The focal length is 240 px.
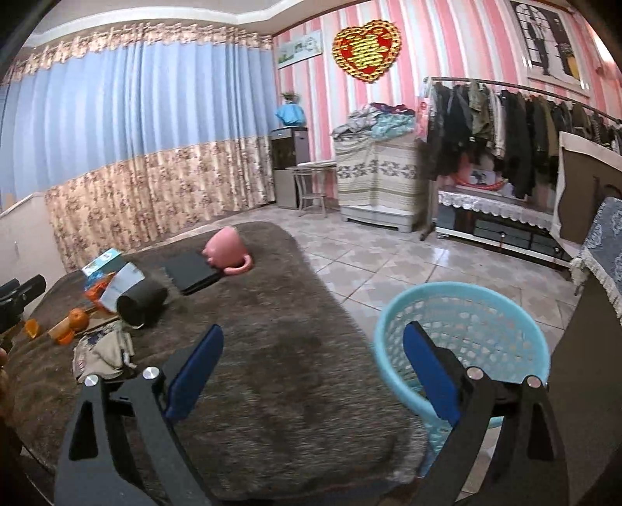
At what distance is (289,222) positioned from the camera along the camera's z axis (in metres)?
2.455

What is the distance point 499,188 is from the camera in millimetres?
1562

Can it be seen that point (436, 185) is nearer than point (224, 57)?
Yes

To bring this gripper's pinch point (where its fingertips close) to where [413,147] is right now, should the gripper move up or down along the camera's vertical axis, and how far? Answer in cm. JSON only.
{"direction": "up", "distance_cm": 88.4}

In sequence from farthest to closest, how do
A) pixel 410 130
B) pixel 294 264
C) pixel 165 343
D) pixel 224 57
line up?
pixel 224 57
pixel 410 130
pixel 294 264
pixel 165 343

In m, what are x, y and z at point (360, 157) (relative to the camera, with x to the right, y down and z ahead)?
(0.423, -0.860, 1.953)

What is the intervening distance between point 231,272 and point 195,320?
0.125 m

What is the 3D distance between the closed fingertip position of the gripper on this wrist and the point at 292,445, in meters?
0.128

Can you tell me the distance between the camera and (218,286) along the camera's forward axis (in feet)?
1.261

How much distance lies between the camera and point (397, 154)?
173.3cm

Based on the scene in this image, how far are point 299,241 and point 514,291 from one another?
162.9 centimetres

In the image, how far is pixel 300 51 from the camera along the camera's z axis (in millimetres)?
2279

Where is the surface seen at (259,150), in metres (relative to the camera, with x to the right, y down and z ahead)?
(-0.674, -1.361, 2.848)

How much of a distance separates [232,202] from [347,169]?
151.9 cm

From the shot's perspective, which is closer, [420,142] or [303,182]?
[420,142]

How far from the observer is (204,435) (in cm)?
15.7

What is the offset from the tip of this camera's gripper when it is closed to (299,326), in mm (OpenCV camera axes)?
(-16, 51, 158)

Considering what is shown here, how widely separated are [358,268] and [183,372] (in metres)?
1.450

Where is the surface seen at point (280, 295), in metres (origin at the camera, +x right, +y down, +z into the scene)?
(-0.048, 0.060, 0.356)

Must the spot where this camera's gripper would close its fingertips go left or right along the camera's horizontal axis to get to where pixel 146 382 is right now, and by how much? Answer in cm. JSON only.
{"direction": "left", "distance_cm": 5.6}

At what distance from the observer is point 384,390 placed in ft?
0.652

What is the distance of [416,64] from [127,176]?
3.050 metres

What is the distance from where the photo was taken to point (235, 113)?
2457 mm

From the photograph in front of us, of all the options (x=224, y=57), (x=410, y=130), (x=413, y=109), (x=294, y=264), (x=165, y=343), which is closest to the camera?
(x=165, y=343)

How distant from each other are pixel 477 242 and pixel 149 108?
338.2cm

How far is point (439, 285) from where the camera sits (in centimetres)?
34.3

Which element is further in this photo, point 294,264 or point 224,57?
point 224,57
